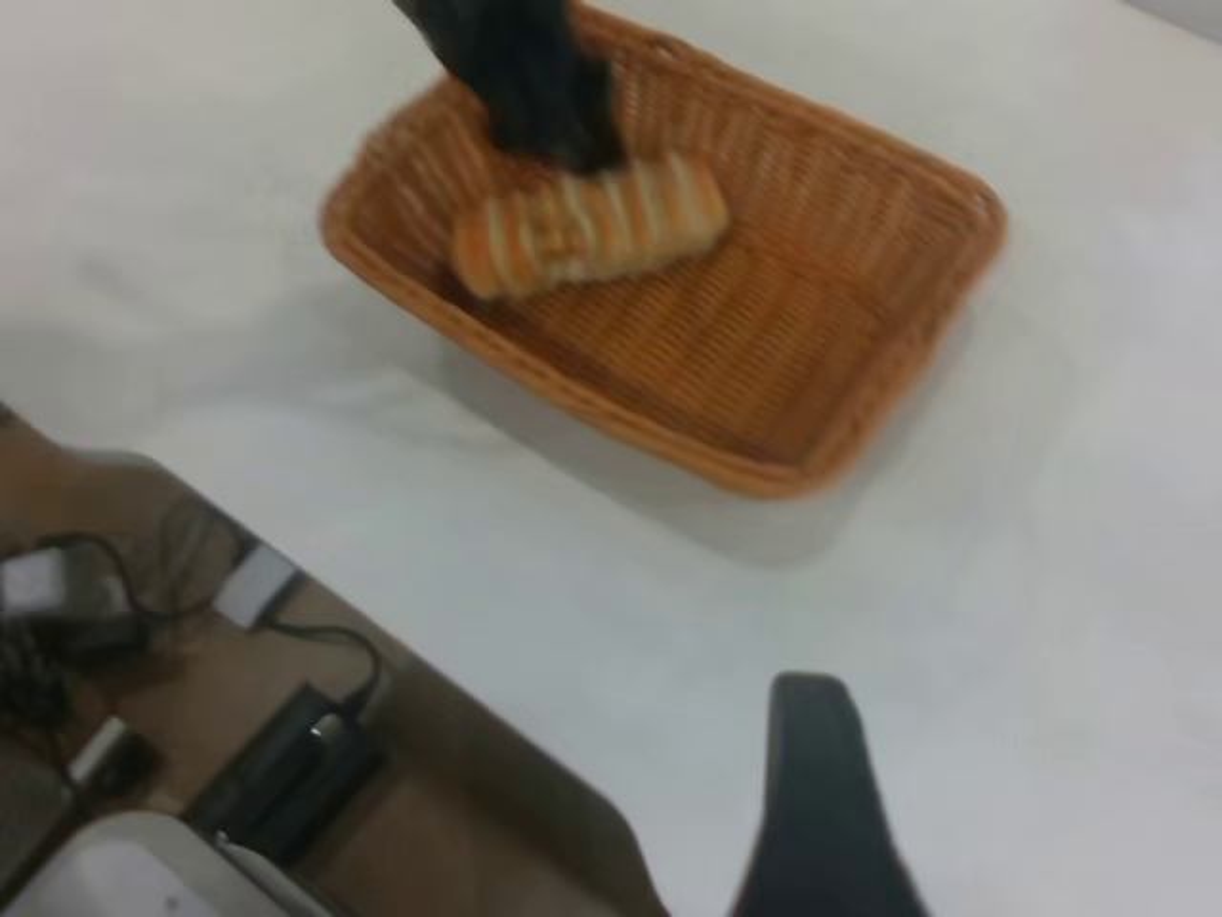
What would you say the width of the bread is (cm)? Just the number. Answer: 5.5
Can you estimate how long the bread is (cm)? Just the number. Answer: 14.8
